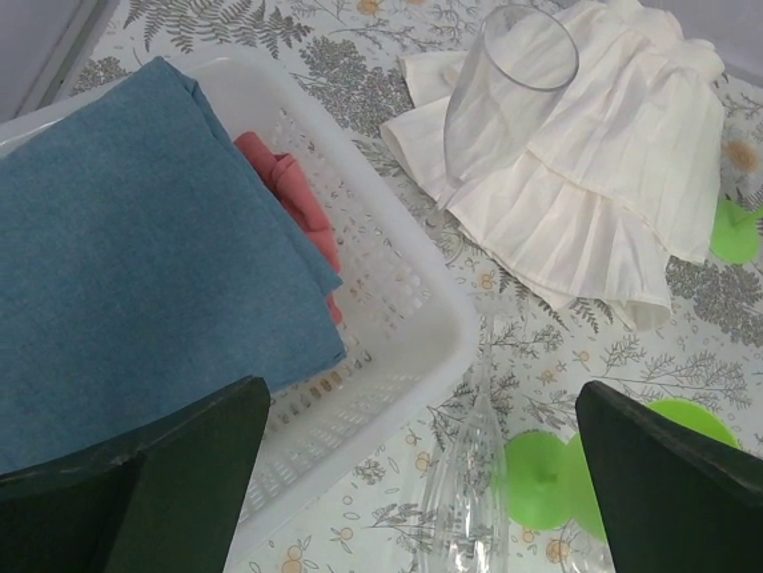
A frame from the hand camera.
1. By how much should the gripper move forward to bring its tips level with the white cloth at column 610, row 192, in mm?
Approx. 295 mm
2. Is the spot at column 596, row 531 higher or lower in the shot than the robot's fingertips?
Lower
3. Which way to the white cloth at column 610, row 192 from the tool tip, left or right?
Right
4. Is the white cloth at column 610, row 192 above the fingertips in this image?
Yes
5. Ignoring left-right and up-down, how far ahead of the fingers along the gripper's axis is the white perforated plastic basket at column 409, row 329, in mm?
Approx. 143 mm
